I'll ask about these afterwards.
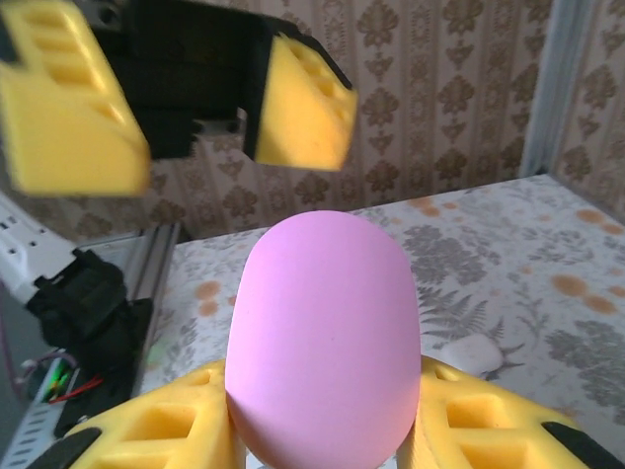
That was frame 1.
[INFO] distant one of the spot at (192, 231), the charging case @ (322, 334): spot at (192, 231)
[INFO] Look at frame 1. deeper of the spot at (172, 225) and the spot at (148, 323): spot at (172, 225)
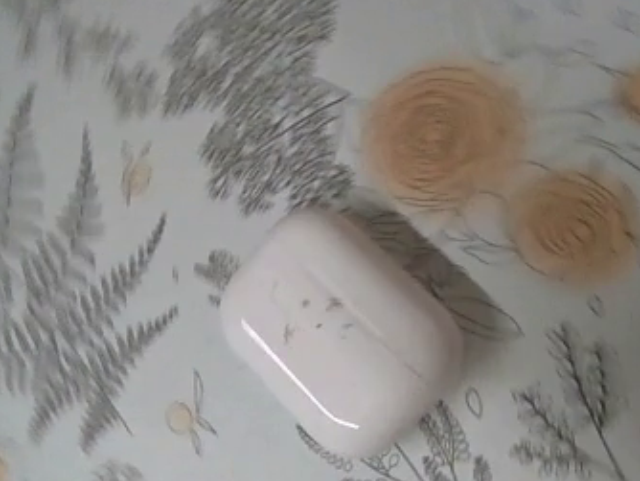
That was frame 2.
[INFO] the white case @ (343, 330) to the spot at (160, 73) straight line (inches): 4.3
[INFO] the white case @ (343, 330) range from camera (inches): 6.9
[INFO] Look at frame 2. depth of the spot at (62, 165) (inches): 9.5
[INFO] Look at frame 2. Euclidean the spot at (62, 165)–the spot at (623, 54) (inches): 6.6
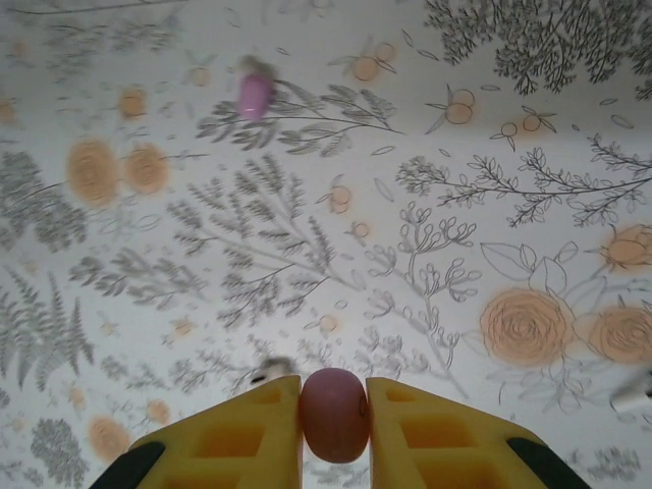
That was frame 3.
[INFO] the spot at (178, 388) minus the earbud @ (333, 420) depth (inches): 7.0
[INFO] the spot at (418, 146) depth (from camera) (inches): 7.3
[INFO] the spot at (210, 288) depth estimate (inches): 9.3
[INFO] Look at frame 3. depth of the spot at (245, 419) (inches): 2.8
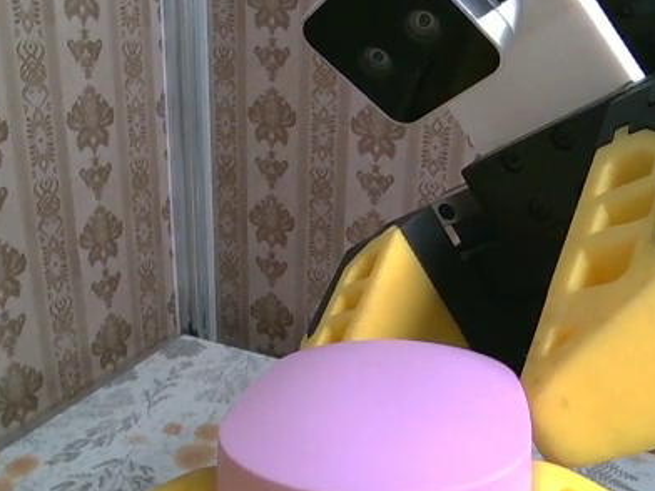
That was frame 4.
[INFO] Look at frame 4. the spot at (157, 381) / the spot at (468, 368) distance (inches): 28.8
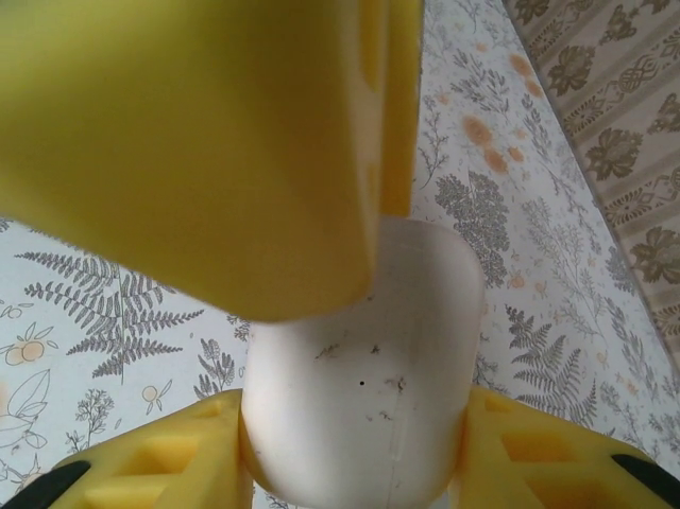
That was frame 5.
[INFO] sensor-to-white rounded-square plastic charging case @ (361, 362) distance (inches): 2.8
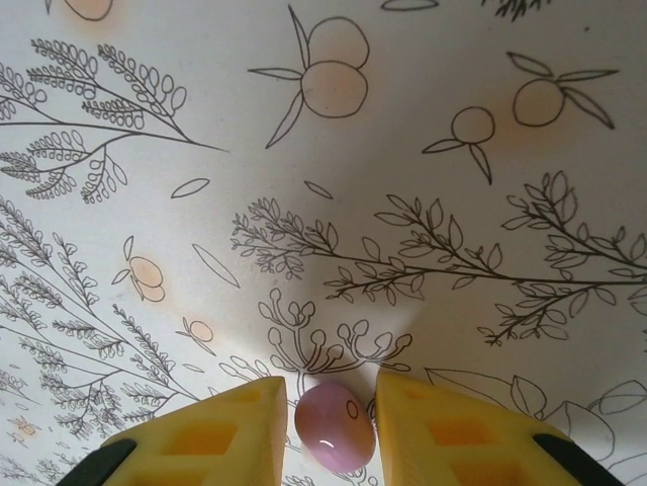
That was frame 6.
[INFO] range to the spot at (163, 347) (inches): 4.4
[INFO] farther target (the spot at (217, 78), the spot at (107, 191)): spot at (107, 191)
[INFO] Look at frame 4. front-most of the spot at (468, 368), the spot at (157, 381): spot at (468, 368)
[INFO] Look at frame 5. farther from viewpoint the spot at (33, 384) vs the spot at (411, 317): spot at (33, 384)
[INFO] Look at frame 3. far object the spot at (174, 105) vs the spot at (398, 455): spot at (174, 105)
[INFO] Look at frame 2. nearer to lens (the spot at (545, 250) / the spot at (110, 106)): spot at (545, 250)
